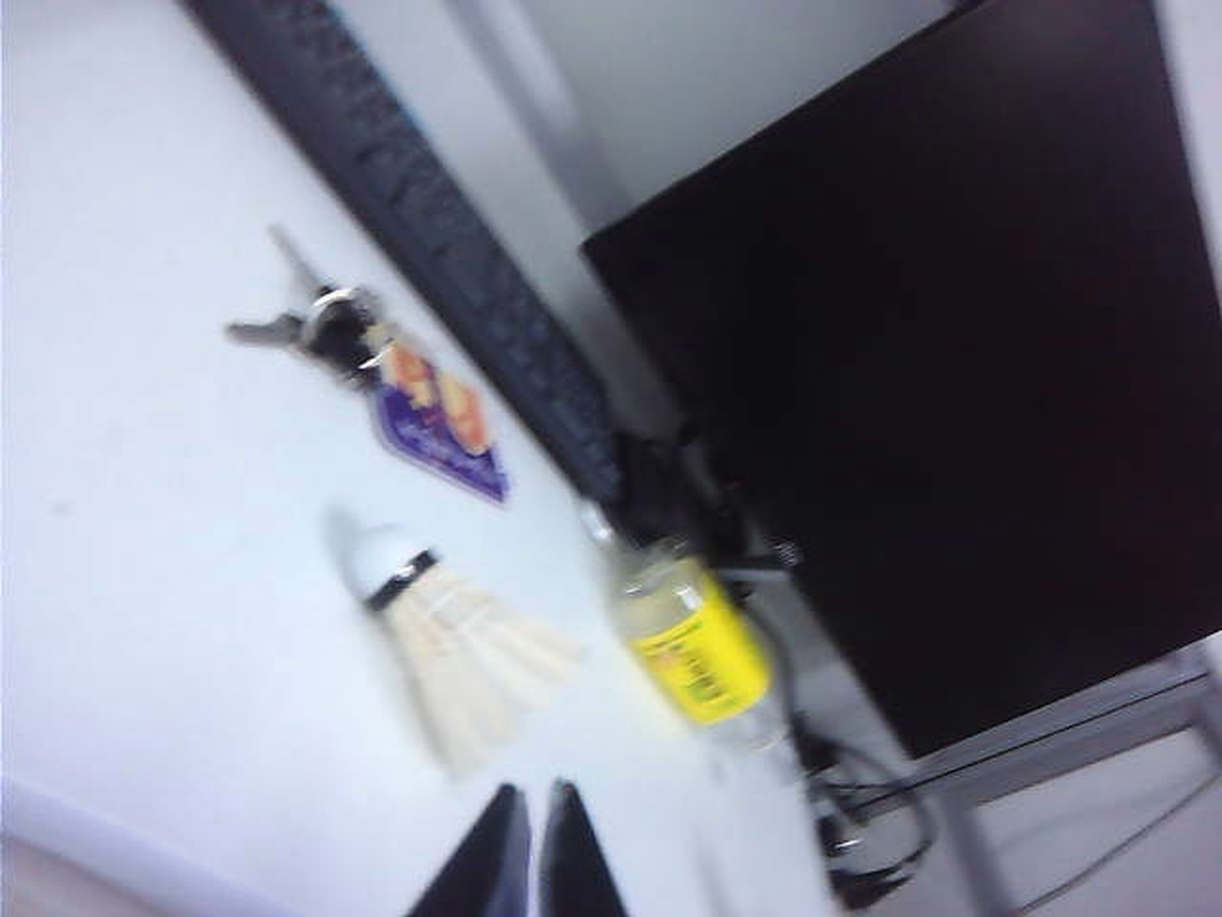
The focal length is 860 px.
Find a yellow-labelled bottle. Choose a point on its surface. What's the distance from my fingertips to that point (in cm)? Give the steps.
Where the fingertips would meet: pixel (542, 808), depth ≈ 9.5 cm
Yellow-labelled bottle: pixel (680, 621), depth ≈ 49.5 cm
Forward = object depth - fingertip depth = 49.5 - 9.5 = 40.0 cm
Right of the fingertips ≈ 4.0 cm
Down from the fingertips ≈ 5.4 cm
Distance = sqrt(forward^2 + right^2 + down^2) = sqrt(40.0^2 + 4.0^2 + 5.4^2) = 40.6 cm
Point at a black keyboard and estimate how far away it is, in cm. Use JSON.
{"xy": [294, 52], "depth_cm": 40.0}
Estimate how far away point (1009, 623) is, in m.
0.674
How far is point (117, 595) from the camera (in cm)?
21.1
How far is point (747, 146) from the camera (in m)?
0.476
